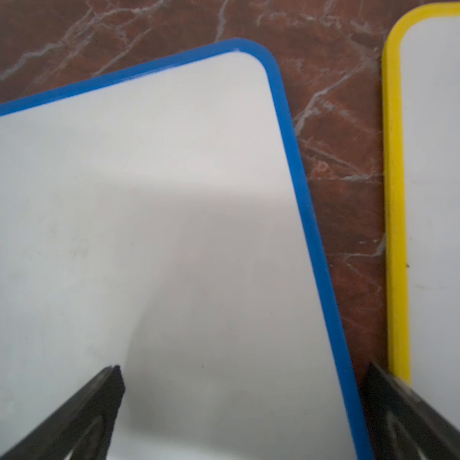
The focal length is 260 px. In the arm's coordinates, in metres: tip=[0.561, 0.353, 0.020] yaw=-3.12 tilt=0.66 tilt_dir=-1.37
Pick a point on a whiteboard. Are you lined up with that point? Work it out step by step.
Whiteboard: at (81, 219)
Going straight down, the gripper lands at: (245, 372)
Gap right in the picture ~ -0.076 m
Gap up in the picture ~ 0.059 m
Picture right, in the arm's axes = (cos(yaw), sin(yaw)) = (cos(-3.12), sin(-3.12)) = (-1.000, -0.022)
Picture up, in the arm's axes = (-sin(yaw), cos(yaw)) = (0.022, -1.000)
Move = gap right * picture right + gap up * picture up = -0.076 * (-1.000, -0.022) + 0.059 * (0.022, -1.000) = (0.077, -0.057) m
Goal = tip + move = (0.561, 0.353) + (0.077, -0.057) = (0.638, 0.296) m
Length of the move = sqrt(0.077**2 + (-0.057)**2) = 0.096 m
Lined up (within 0.02 m)? 0.096 >= 0.02, so no
